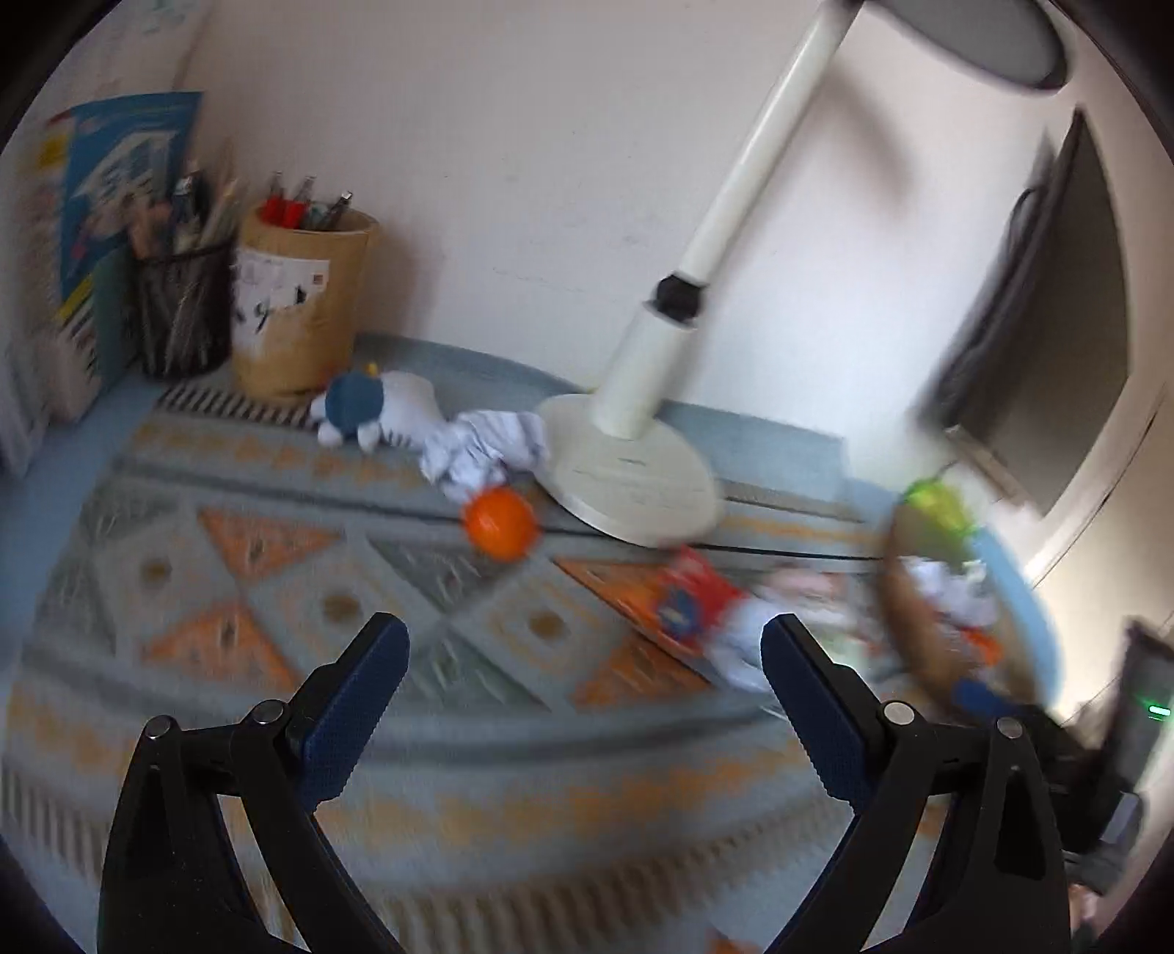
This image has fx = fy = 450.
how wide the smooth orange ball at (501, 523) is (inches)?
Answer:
The width across the smooth orange ball at (501, 523) works out to 1.4in.
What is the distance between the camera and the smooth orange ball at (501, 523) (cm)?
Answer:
The range from the camera to the smooth orange ball at (501, 523) is 21.5cm.
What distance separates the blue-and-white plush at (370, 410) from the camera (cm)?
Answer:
Relative to the camera, the blue-and-white plush at (370, 410) sits at a depth of 23.5cm.
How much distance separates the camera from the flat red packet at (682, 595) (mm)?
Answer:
In this image, the depth of the flat red packet at (682, 595) is roughly 229mm.
